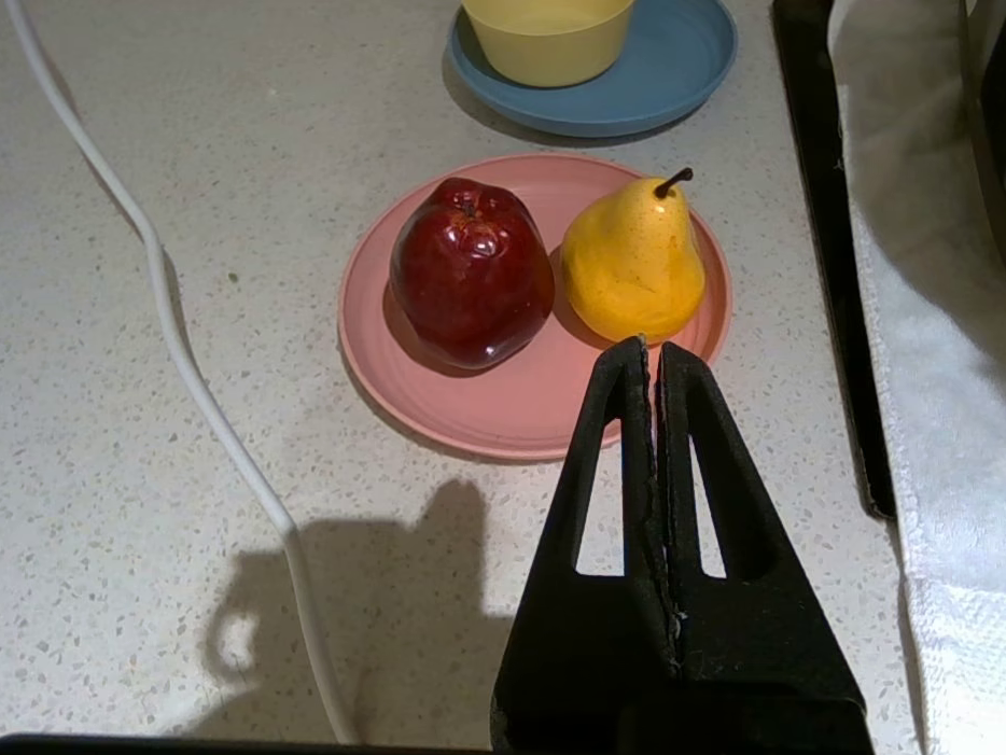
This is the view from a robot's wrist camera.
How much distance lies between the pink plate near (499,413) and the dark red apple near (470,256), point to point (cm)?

Straight line: 7.8 cm.

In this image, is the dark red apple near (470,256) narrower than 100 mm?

Yep.

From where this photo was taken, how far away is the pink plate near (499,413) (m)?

That's 0.323 m.

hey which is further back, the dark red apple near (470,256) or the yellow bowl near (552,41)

The yellow bowl lies farther out.

